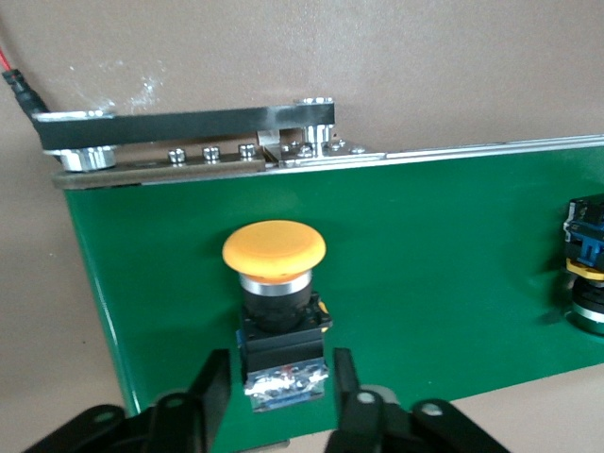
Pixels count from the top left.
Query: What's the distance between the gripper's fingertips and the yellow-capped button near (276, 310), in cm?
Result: 3.7 centimeters
